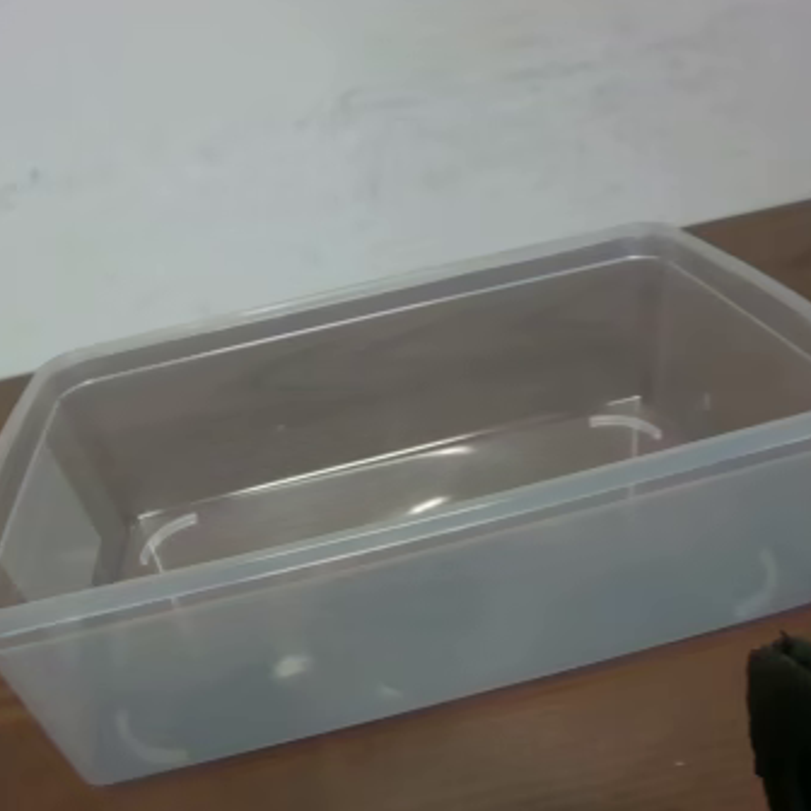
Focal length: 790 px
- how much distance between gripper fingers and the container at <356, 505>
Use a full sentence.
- Distance from the claw tips to the container at <356, 505> is estimated at 30.8 cm.
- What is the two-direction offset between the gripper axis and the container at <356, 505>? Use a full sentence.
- Aligning the claw with the container at <356, 505> in the gripper's own frame takes 0.7 cm to the left and 15.3 cm down.
